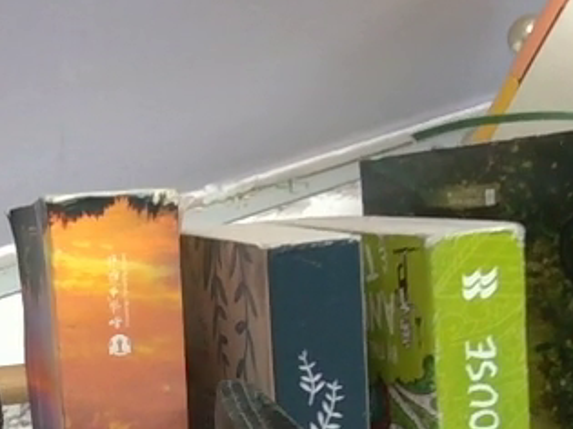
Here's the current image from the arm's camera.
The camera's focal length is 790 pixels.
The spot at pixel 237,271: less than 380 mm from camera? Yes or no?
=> yes
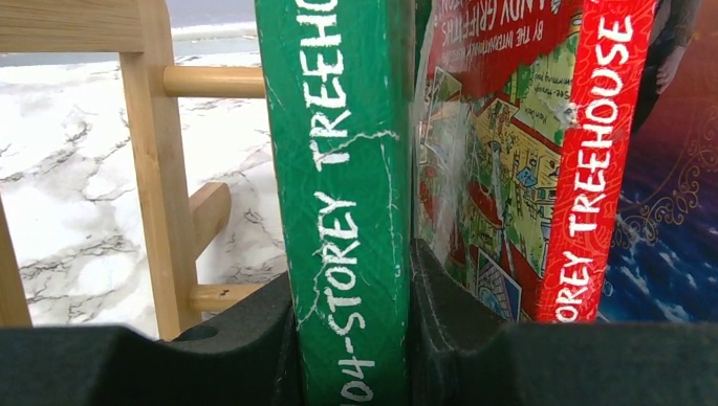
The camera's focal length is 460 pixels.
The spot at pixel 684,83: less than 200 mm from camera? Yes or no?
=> yes
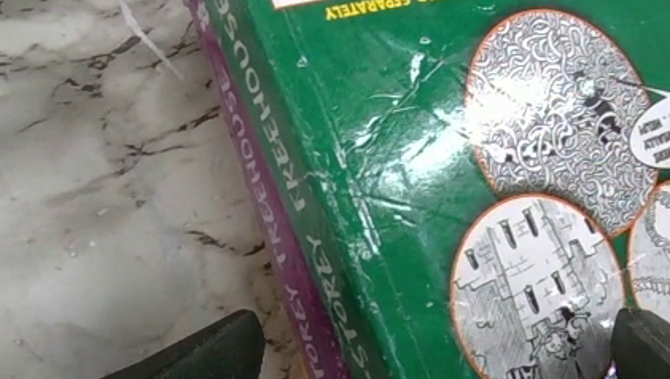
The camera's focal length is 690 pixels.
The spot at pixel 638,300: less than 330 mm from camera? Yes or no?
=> yes
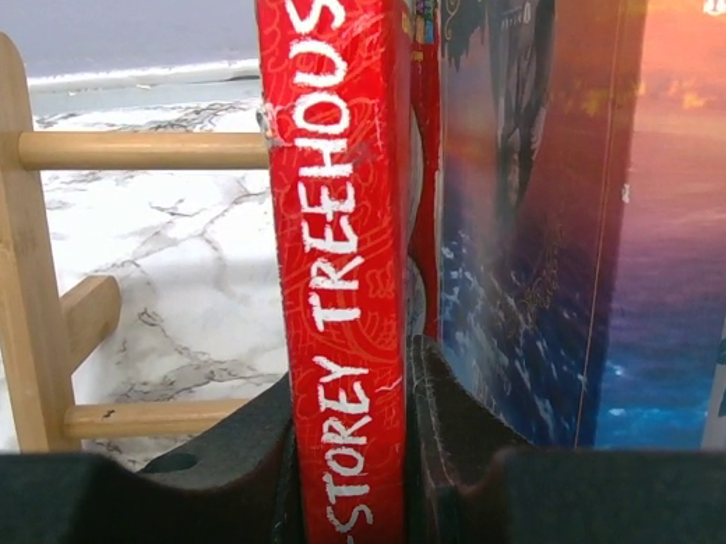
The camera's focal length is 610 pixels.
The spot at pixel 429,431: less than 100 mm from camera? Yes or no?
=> yes
